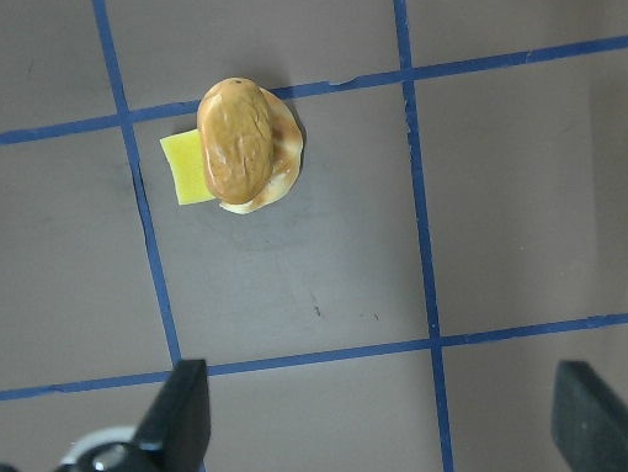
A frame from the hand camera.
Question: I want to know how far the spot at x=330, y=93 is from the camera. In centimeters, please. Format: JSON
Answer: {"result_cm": 47.2}

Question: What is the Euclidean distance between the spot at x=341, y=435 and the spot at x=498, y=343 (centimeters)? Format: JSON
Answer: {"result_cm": 16.6}

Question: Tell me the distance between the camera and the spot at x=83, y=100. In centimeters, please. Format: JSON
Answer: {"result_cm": 48.3}

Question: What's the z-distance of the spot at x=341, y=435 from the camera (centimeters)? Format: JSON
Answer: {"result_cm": 52.5}

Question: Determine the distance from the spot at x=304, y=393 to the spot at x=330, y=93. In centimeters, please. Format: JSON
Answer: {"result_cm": 26.8}

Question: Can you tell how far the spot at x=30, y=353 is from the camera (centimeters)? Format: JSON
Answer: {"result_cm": 52.8}

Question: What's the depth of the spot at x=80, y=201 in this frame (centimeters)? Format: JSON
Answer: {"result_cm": 50.0}

